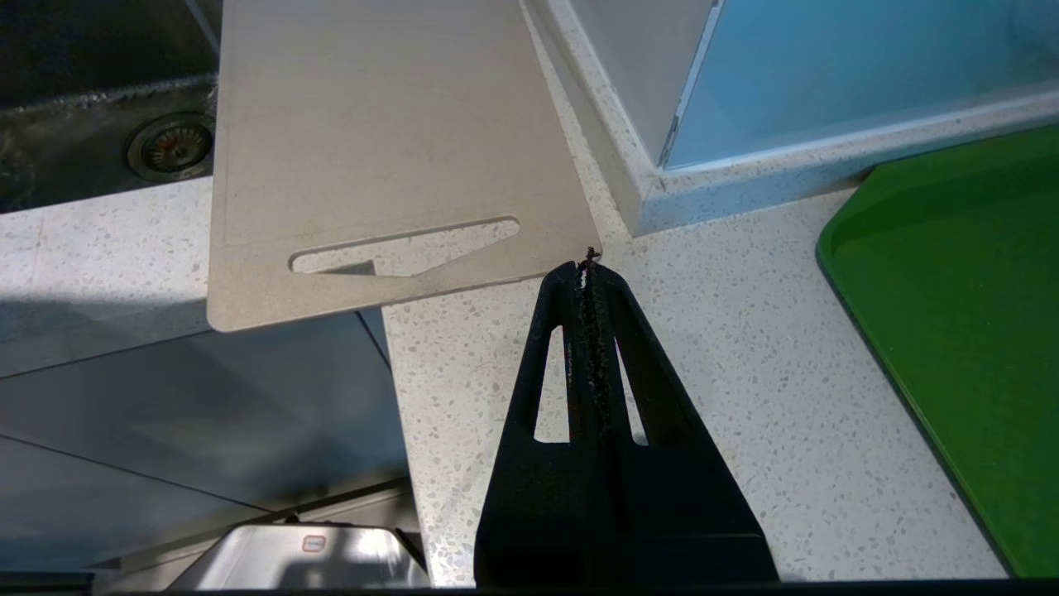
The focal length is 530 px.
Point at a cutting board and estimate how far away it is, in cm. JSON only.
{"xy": [391, 141], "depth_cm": 39.3}
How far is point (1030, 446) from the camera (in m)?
0.298
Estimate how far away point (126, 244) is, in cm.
35.3
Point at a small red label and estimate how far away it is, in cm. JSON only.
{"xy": [314, 543], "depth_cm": 84.1}
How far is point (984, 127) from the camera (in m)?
0.365
